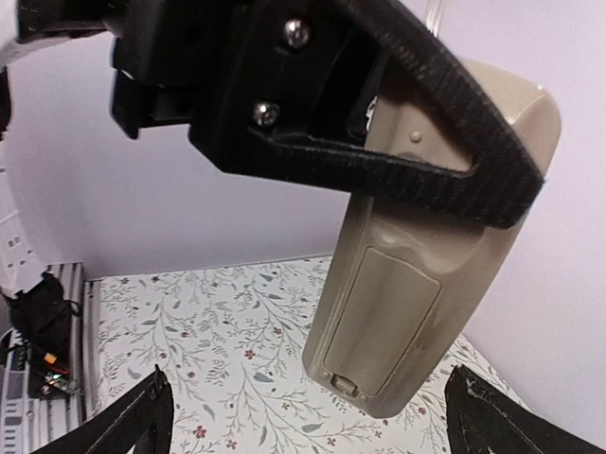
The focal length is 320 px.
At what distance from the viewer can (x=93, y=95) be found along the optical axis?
0.436m

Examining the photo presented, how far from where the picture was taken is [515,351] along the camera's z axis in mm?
522

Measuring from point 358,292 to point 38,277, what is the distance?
0.422 metres

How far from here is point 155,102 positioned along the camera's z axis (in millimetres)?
71

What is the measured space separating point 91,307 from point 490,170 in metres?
0.623

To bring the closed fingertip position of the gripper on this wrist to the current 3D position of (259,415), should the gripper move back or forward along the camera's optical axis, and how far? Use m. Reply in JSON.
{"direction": "forward", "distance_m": 0.311}

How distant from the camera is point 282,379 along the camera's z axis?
1.540 ft

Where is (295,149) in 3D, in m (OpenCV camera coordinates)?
(-0.002, -0.017, 0.073)

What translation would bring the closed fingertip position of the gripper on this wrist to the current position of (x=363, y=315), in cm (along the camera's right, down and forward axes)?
(1.7, -2.4, 0.3)

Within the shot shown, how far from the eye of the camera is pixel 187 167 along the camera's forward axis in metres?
0.589

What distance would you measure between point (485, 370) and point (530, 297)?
0.179 m

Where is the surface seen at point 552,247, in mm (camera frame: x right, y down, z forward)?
(450, 41, 465)

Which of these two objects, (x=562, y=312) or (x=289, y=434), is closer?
(x=289, y=434)

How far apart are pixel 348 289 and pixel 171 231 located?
619 mm

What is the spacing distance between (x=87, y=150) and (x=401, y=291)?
59.1 cm

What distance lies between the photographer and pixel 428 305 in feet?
0.275

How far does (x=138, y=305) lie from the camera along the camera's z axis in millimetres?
524

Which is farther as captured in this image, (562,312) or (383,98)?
(562,312)

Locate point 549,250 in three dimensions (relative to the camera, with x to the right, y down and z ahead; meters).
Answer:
(0.447, 0.047, 0.471)

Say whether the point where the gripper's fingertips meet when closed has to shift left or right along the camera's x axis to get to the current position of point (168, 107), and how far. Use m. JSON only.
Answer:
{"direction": "left", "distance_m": 0.037}

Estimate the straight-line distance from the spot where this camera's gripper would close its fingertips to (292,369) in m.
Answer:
0.438

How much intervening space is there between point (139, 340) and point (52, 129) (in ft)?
1.299

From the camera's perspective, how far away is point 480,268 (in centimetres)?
7.7

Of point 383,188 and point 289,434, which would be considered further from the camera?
point 289,434

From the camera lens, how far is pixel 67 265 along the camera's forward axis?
1.798 feet

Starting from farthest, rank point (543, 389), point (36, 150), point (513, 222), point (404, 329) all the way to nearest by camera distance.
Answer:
point (543, 389) > point (36, 150) > point (404, 329) > point (513, 222)

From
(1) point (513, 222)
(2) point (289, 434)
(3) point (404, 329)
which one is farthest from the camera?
(2) point (289, 434)
